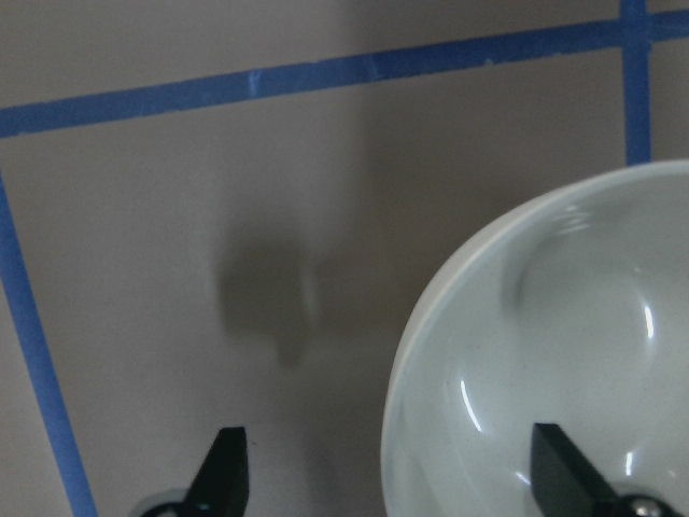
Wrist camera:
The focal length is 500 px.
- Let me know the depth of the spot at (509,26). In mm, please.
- 176 mm
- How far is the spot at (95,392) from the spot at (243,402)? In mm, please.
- 58 mm
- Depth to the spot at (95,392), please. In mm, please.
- 195 mm
